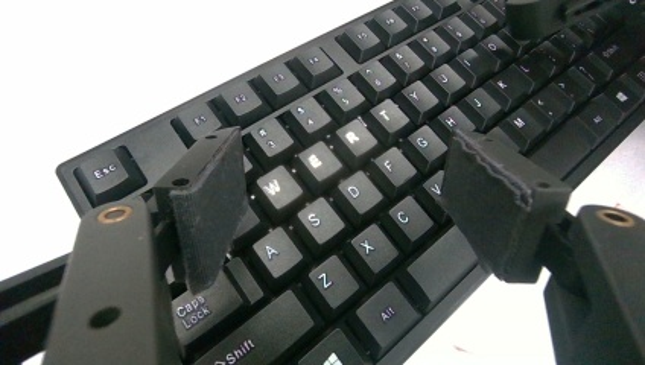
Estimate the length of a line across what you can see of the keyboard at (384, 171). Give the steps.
Real span ≈ 13.0 cm
Opposite edges: (318, 38), (453, 311)
Apparent span = sqrt((453 - 318)^2 + (311 - 38)^2) = 305 px
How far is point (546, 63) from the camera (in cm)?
16.5
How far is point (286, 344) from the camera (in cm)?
10.3
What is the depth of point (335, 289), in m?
0.111
